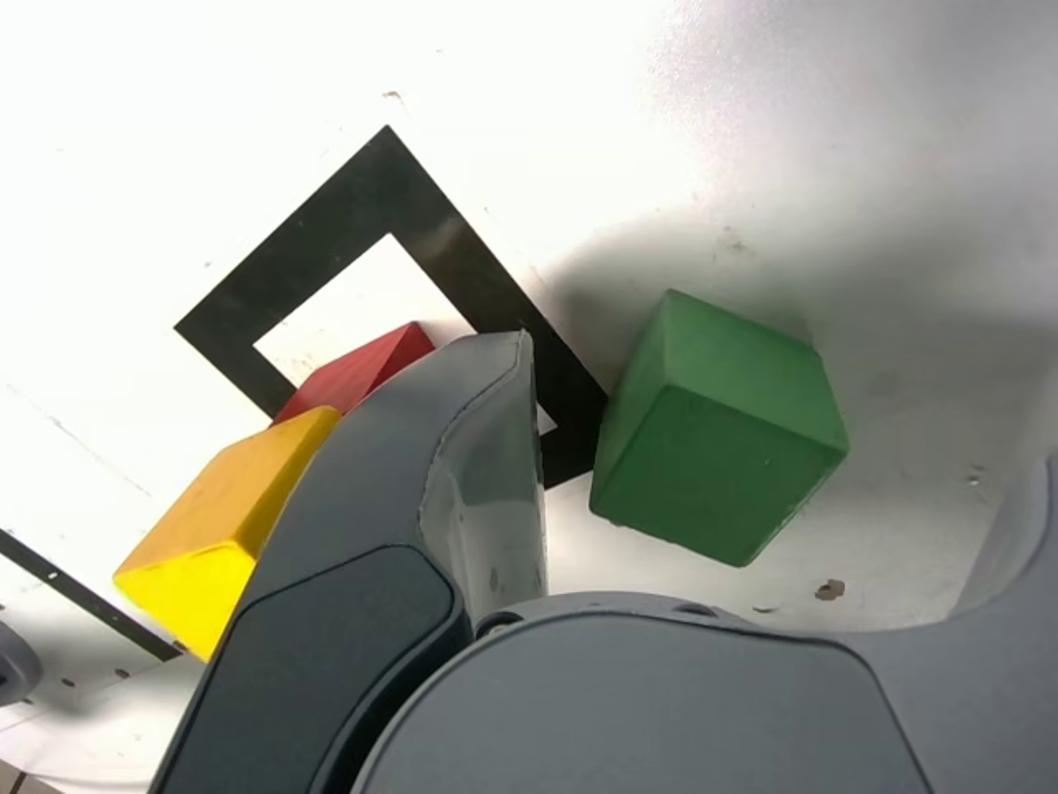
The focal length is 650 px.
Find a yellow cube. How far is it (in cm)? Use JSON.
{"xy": [185, 574], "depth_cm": 12.1}
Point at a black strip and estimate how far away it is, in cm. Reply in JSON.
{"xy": [126, 632], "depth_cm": 31.5}
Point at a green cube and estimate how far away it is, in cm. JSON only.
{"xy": [721, 425], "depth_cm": 12.5}
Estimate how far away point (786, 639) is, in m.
0.057
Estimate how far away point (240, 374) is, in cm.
19.9
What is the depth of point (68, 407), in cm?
22.5
